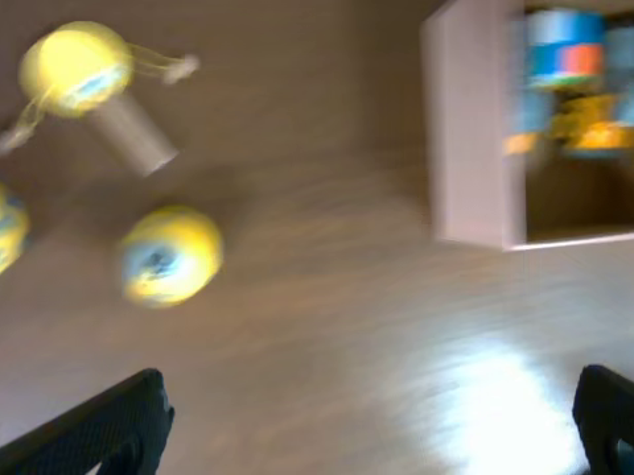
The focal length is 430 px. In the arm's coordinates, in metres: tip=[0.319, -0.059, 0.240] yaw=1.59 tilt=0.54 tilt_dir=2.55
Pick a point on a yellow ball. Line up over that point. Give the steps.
Yellow ball: pixel (173, 242)
Going straight down, the gripper lands at: (270, 274)
Gap right in the picture: about -0.063 m
Gap up in the picture: about 0.027 m
Picture right, in the arm's axes = (cos(yaw), sin(yaw)) = (cos(1.59), sin(1.59)) = (-0.019, 1.000)
Picture up, in the arm's axes = (-sin(yaw), cos(yaw)) = (-1.000, -0.019)
Move = gap right * picture right + gap up * picture up = -0.063 * (-0.019, 1.000) + 0.027 * (-1.000, -0.019) = (-0.026, -0.064) m
Target = tip + move = (0.319, -0.059) + (-0.026, -0.064) = (0.293, -0.123) m
Length of the move = sqrt((-0.026)^2 + (-0.064)^2) = 0.069 m
Lined up already (within 0.02 m)? 0.069 >= 0.02, so no
